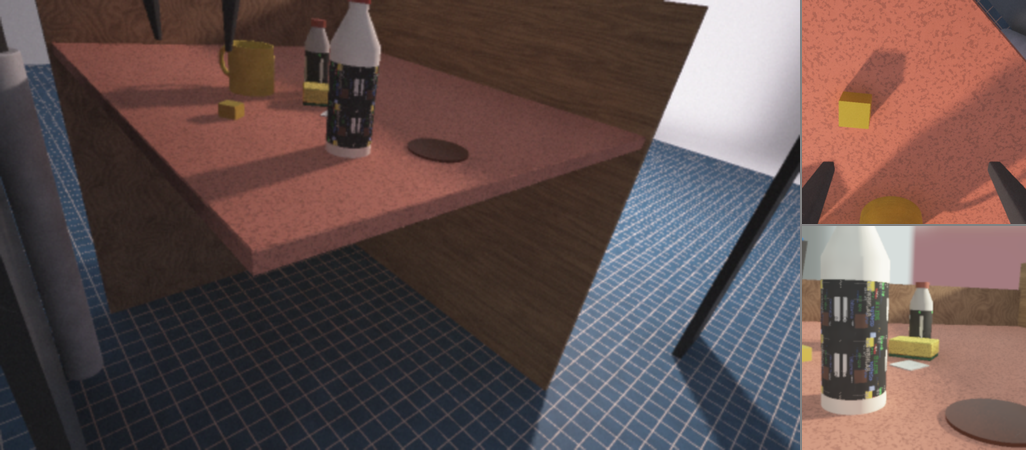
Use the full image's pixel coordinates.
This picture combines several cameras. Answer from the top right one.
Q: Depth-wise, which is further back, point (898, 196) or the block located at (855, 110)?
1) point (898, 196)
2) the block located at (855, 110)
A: 1
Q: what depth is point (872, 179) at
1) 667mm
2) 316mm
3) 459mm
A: 2
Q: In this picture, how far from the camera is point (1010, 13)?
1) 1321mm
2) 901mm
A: 2
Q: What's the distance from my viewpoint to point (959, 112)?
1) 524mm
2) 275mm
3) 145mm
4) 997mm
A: 2
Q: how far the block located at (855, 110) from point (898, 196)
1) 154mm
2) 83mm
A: 1
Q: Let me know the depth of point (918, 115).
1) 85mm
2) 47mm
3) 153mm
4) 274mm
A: 4
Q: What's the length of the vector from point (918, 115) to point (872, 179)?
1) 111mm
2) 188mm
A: 1
